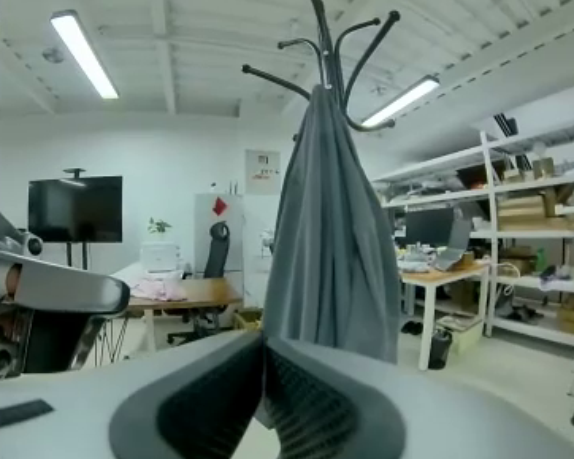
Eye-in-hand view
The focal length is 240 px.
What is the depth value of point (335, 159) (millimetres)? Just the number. 339
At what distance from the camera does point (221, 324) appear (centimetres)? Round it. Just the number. 236
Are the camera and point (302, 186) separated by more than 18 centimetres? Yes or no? yes
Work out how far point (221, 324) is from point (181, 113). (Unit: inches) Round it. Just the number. 106
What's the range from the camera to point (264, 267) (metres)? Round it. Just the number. 2.89
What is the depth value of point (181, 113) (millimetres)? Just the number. 2796
